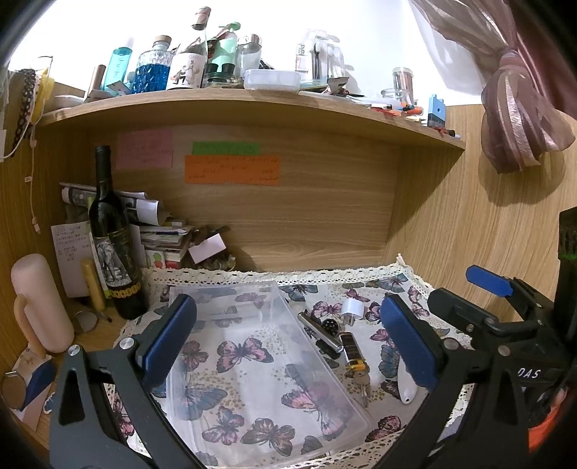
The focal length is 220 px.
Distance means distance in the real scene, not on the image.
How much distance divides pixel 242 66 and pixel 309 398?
0.498 metres

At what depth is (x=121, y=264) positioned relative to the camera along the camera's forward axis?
274 mm

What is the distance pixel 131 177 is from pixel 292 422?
0.536 metres

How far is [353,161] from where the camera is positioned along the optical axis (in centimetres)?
49.8

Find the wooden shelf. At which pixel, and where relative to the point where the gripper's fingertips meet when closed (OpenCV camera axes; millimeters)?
[252, 104], offset (-45, -197, 114)

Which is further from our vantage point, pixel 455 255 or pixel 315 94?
pixel 455 255

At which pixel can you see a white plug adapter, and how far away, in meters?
(351,308), 0.358 meters

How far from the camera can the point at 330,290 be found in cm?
45.7

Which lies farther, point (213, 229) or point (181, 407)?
point (213, 229)

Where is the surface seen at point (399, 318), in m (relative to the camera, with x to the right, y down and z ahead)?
(0.050, 0.039, 0.086)

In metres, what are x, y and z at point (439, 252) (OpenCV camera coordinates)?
(0.323, 0.041, 0.397)

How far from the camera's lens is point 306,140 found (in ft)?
1.510

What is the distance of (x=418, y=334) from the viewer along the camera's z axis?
0.228 ft

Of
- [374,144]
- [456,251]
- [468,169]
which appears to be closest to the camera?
[468,169]

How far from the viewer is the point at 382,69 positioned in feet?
1.441

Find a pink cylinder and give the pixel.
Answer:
[39,299]

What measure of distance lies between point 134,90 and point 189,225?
28.9 cm

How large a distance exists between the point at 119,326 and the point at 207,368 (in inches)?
7.54

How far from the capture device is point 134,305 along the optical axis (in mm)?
299

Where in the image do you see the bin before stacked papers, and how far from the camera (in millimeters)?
[162,231], 360 millimeters

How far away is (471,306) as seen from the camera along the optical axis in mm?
95

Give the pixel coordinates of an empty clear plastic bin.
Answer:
[274,303]

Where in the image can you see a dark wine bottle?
(111, 238)
